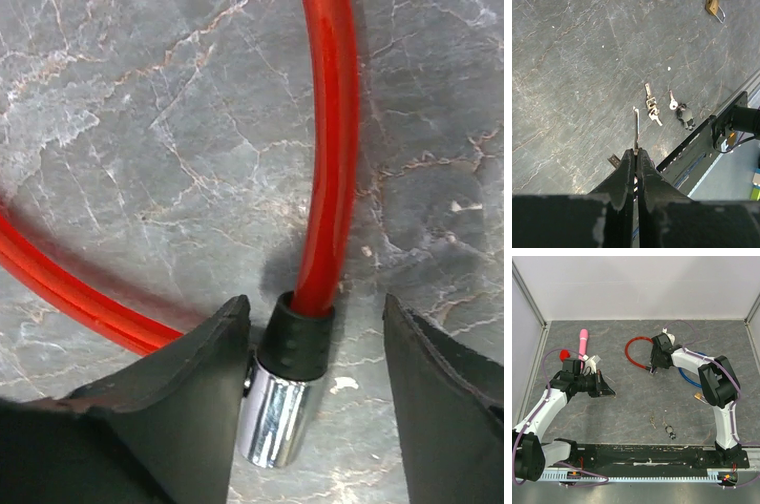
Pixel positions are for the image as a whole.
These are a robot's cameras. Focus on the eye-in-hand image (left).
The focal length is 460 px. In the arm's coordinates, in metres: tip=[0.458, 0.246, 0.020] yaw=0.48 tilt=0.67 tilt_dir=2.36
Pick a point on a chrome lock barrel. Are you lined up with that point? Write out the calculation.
Chrome lock barrel: pixel (280, 411)
Going straight down, the gripper lands at: (316, 305)
Offset right in the picture ≈ -0.010 m
Offset up in the picture ≈ -0.034 m
Picture right, in the arm's axes = (cos(yaw), sin(yaw)) = (cos(0.48), sin(0.48)) = (0.887, 0.462)
Picture up, in the arm's axes = (-sin(yaw), cos(yaw)) = (-0.462, 0.887)
Move = offset right · picture right + offset up · picture up = -0.010 · (0.887, 0.462) + (-0.034) · (-0.462, 0.887) = (0.007, -0.035) m
Target = tip + move = (0.458, 0.246) + (0.007, -0.035) = (0.465, 0.211) m
Length of the move = √(0.007² + (-0.035)²) = 0.036 m
Lined up (within 0.02 m)? 0.036 ≥ 0.02, so no
